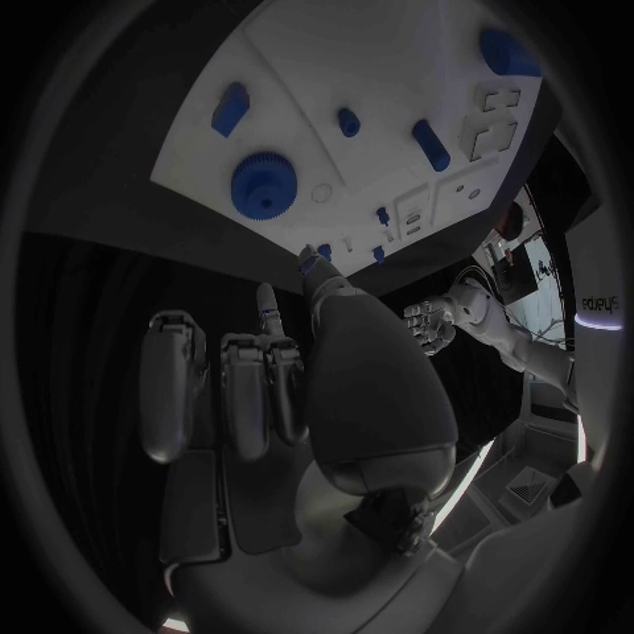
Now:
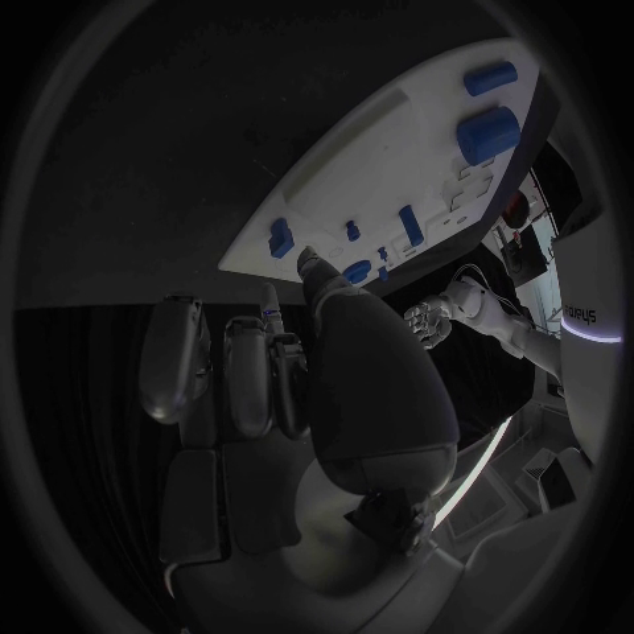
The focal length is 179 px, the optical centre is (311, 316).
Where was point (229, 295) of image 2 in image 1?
[175, 245]
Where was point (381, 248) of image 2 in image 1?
[381, 209]
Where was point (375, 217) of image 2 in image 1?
[382, 128]
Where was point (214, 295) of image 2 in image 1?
[156, 241]
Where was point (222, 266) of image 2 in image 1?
[157, 178]
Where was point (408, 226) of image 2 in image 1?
[428, 145]
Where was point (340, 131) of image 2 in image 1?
out of view
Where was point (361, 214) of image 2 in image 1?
[362, 112]
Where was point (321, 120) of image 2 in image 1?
out of view
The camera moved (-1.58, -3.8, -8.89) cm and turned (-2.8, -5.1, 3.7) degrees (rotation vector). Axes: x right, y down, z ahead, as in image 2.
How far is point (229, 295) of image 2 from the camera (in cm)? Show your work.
Same point in image 1: (175, 245)
Lens distortion: too large to triangulate
Depth ≈ 26.5 cm
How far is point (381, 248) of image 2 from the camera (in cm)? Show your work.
Same point in image 1: (381, 209)
Lens distortion: too large to triangulate
Depth ≈ 28.8 cm
